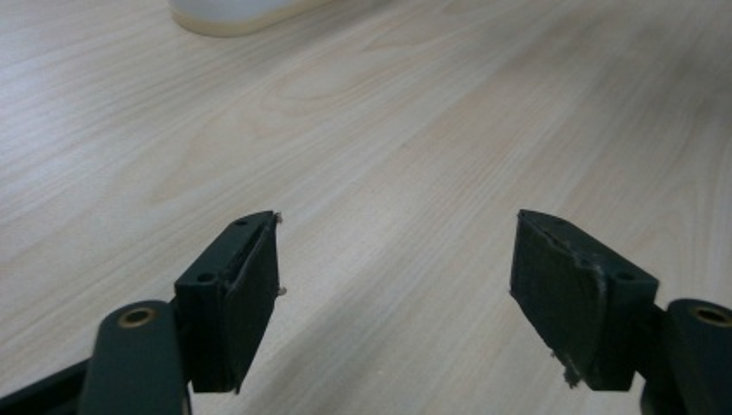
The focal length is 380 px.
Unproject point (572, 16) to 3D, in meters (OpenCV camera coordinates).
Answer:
(0.169, -0.157, 0.305)

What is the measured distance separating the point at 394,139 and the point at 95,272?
0.467 feet

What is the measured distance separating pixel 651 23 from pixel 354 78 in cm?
27.9

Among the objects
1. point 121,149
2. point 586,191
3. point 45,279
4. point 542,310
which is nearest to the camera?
point 542,310

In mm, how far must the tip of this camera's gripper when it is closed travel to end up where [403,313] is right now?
44

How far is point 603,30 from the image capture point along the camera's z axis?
0.299 m

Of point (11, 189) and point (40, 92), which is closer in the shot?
point (11, 189)

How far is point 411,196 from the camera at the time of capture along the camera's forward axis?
0.176m

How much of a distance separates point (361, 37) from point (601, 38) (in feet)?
0.629

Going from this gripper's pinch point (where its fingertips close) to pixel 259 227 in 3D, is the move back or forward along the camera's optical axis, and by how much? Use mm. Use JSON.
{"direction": "back", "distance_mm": 27}

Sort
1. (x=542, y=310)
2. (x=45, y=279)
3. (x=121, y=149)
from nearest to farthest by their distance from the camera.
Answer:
(x=542, y=310), (x=45, y=279), (x=121, y=149)

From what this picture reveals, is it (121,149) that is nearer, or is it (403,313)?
(403,313)

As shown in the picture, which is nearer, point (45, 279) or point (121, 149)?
point (45, 279)

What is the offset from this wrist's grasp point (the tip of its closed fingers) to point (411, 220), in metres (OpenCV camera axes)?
(0.011, -0.002, 0.055)

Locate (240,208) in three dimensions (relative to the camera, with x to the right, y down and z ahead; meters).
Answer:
(-0.054, 0.000, 0.161)

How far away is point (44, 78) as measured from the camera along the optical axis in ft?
0.627

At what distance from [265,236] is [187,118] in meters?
0.131

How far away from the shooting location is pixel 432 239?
16.4 cm

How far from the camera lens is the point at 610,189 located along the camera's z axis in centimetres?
19.6

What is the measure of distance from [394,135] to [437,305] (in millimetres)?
93

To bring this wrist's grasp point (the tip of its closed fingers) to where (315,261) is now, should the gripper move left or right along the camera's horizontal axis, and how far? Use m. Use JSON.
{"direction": "left", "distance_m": 0.030}

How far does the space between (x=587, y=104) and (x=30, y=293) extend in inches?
11.66

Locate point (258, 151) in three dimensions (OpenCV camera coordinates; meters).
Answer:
(-0.052, -0.027, 0.181)

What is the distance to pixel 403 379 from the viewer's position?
129 millimetres

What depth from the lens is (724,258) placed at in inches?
7.04

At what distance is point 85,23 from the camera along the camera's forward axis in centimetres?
22.2

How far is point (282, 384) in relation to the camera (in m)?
0.123
